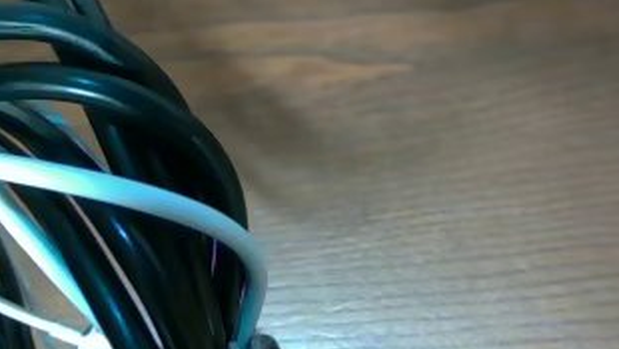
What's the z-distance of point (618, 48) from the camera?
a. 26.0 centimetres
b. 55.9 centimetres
a
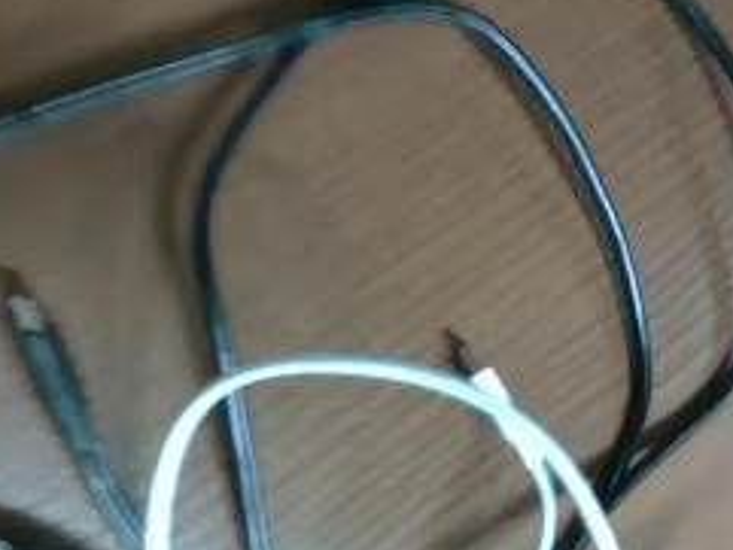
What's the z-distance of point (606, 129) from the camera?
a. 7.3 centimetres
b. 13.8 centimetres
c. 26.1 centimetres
c
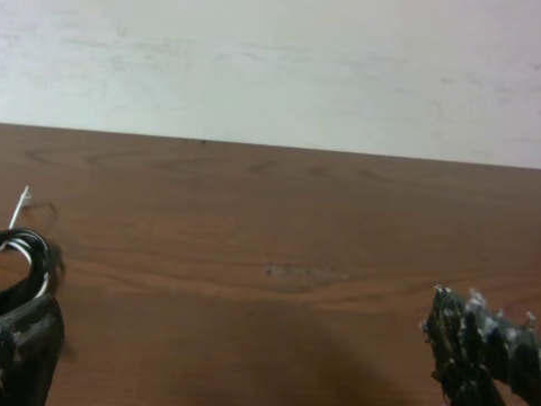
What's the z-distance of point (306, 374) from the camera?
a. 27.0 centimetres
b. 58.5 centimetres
a
